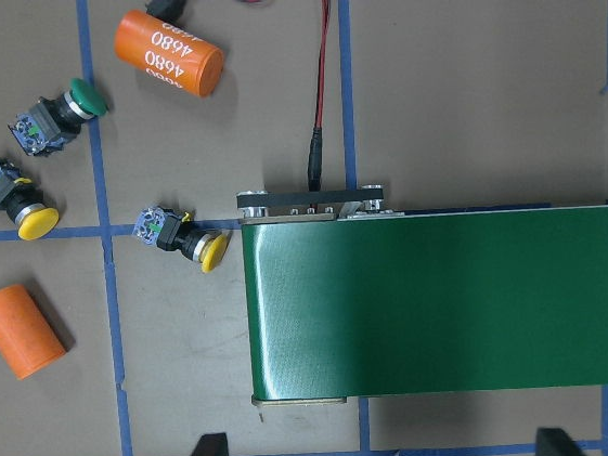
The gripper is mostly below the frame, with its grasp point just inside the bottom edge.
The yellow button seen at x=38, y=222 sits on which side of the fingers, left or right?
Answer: left
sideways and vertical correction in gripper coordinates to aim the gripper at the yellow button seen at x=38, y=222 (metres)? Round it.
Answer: 0.29 to the left, 0.06 up
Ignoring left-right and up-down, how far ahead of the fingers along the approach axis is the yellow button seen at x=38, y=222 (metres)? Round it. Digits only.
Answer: 0.30
